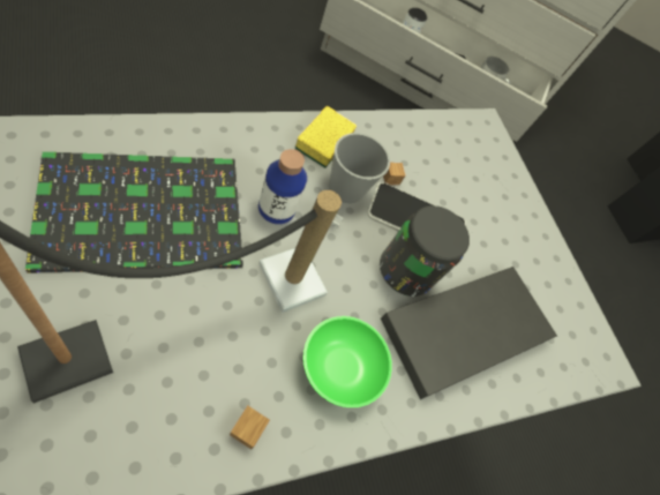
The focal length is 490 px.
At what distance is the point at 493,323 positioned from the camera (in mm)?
668

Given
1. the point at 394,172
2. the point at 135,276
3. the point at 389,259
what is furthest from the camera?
the point at 394,172

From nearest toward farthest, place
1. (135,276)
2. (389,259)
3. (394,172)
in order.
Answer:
(135,276), (389,259), (394,172)

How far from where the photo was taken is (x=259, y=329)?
0.603m

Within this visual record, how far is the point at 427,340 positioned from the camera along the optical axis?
62.9 centimetres

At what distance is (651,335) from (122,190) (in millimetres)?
1625

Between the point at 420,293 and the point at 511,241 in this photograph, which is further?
the point at 511,241

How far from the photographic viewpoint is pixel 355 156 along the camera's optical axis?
2.385 ft

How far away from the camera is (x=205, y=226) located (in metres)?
0.639

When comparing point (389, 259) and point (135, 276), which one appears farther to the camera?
point (389, 259)

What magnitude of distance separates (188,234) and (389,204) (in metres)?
0.296

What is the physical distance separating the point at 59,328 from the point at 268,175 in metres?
0.296

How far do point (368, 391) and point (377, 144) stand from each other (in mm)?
337

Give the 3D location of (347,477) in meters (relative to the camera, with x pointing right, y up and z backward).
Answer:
(0.041, -0.525, -1.137)

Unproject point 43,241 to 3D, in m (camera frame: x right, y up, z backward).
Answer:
(-0.338, 0.007, -0.573)

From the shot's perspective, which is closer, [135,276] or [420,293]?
[135,276]

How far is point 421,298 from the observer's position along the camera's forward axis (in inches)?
27.00

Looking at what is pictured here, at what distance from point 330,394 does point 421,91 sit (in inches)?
54.06

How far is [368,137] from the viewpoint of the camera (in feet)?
2.294

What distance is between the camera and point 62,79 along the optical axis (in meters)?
1.454

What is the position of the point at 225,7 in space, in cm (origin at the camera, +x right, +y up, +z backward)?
(-38.4, 88.4, -179.6)

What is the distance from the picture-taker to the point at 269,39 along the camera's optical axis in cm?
177.3

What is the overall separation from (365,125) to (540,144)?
1.311m
